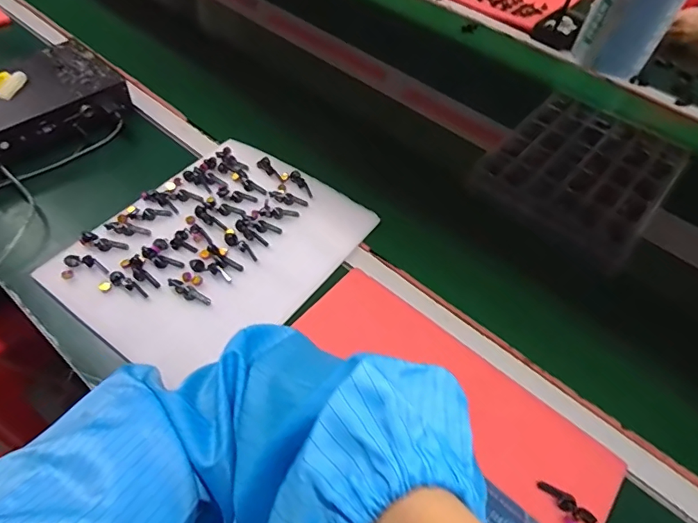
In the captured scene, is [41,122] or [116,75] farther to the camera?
[116,75]

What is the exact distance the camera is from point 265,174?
0.663 m

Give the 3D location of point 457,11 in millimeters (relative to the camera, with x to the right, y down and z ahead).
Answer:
(252, -578, 1079)

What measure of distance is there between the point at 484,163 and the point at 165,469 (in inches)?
23.40

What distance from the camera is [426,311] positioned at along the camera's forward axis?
57.1 cm

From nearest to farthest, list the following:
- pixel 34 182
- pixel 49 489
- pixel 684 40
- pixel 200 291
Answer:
pixel 49 489 < pixel 200 291 < pixel 34 182 < pixel 684 40

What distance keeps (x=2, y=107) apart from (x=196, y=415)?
24.90 inches

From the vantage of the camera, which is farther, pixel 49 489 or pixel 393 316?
pixel 393 316

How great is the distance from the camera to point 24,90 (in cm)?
65.6

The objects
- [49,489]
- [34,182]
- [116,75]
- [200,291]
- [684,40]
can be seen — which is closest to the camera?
[49,489]

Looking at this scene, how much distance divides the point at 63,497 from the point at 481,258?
60.1cm

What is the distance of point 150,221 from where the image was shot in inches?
23.48

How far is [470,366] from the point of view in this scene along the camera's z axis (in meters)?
0.540

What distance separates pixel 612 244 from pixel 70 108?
763 millimetres

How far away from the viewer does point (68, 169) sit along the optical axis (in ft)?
2.121

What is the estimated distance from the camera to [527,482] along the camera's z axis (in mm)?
459

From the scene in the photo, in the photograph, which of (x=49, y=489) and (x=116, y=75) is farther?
(x=116, y=75)

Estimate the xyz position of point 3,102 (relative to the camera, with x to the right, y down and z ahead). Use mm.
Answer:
(-480, -221, 645)

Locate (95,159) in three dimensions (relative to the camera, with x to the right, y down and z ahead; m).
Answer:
(-0.360, -0.144, 0.661)

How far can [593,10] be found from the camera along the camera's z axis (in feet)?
2.978

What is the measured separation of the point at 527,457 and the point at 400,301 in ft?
0.693

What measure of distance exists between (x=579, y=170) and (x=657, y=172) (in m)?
0.130

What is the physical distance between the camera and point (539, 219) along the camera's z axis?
2.150 feet
